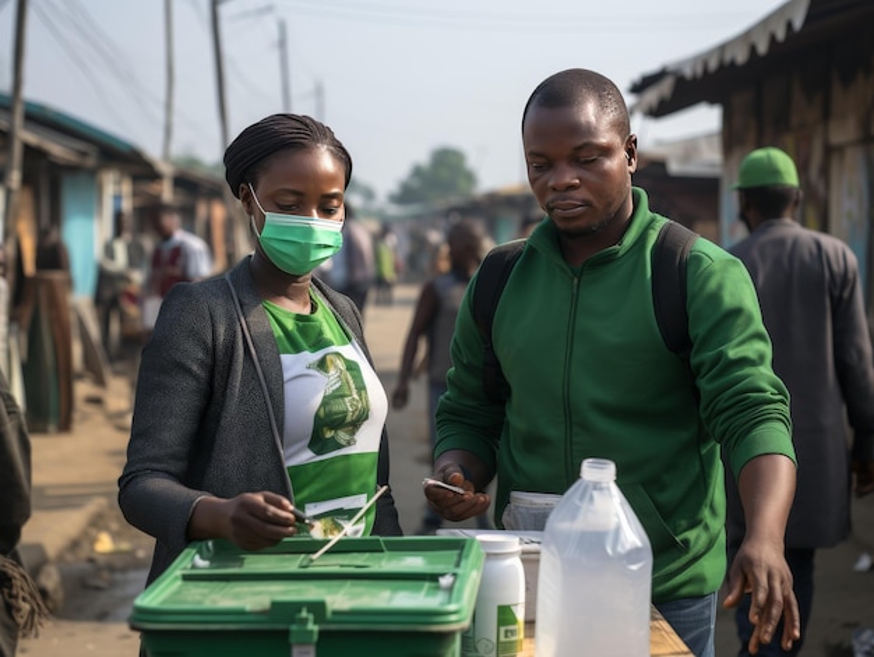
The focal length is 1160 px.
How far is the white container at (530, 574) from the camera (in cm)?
219.3
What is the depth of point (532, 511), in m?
2.432
